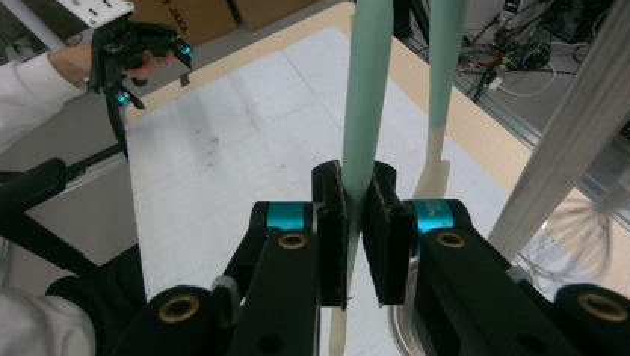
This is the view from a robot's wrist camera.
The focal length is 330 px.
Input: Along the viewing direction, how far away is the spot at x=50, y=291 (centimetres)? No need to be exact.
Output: 62 centimetres or so.
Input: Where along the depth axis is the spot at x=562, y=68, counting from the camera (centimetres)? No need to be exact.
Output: Roughly 133 centimetres.
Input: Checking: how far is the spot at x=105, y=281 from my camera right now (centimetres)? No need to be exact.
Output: Approximately 63 centimetres.
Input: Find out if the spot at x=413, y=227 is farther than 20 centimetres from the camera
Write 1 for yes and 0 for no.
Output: 0
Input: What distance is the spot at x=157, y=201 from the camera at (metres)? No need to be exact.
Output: Depth: 0.56 metres.
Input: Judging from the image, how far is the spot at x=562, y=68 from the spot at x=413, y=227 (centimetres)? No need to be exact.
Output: Looks like 167 centimetres.
